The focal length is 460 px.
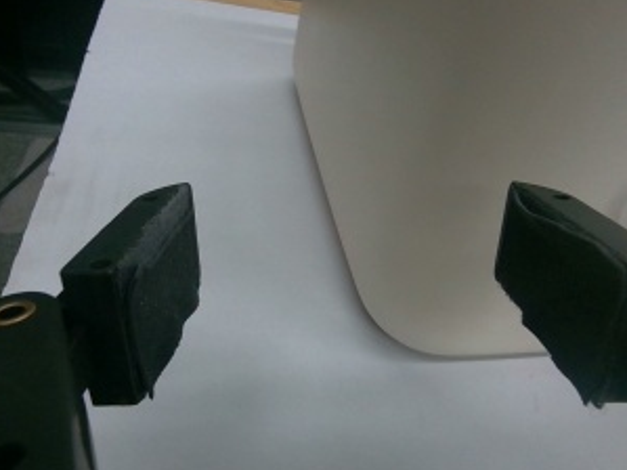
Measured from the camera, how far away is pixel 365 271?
17.8 cm

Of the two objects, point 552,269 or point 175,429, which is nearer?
point 552,269

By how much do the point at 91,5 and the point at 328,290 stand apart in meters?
1.423

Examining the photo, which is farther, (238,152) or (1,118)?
(1,118)

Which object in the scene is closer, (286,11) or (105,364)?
(105,364)

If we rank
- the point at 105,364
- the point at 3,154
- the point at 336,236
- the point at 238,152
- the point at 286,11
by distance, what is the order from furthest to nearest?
the point at 3,154 > the point at 286,11 > the point at 238,152 > the point at 336,236 > the point at 105,364

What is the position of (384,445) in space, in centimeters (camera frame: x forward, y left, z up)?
(15.3, -2.4, -7.1)

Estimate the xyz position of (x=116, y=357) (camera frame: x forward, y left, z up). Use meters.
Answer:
(0.075, 0.032, -0.020)

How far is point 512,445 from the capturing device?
0.535 ft

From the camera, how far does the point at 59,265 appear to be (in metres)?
0.174

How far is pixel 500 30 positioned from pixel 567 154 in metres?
0.036

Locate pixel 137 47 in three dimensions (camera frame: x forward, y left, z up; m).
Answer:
(0.311, 0.121, 0.129)

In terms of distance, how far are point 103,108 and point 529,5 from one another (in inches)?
8.92

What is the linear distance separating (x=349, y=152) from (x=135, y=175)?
0.104m

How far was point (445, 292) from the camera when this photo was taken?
151mm

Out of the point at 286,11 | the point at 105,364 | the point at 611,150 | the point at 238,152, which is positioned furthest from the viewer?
the point at 286,11

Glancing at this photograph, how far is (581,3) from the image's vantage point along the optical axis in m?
0.091

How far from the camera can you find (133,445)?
0.445ft

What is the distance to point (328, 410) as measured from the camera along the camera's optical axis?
0.516ft

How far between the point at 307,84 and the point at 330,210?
0.291ft

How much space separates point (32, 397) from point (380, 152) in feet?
0.426

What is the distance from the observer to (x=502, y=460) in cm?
15.8

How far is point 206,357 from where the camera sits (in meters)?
0.161
